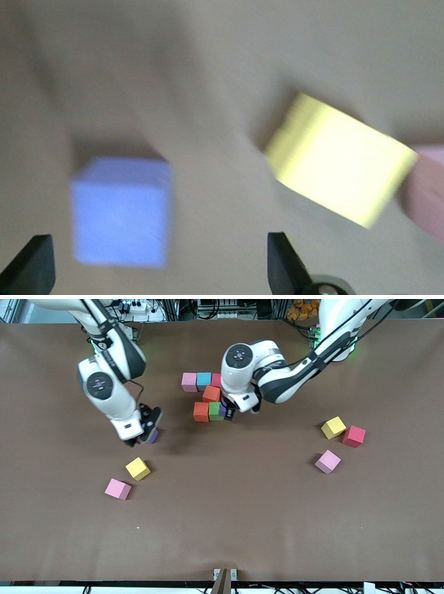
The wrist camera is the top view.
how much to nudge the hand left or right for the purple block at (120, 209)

Approximately 3.1 cm left.

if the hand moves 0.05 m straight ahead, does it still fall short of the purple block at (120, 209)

yes

